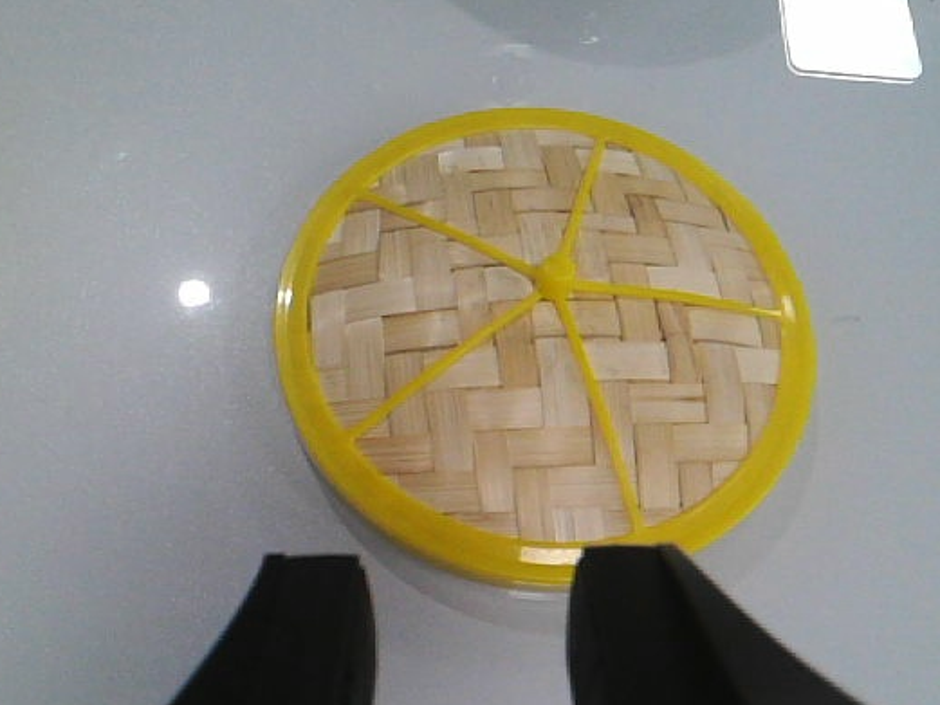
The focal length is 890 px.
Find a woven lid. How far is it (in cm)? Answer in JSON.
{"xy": [545, 341], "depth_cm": 34.2}
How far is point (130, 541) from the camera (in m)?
0.335
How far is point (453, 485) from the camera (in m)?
0.330
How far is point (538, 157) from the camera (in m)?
0.395
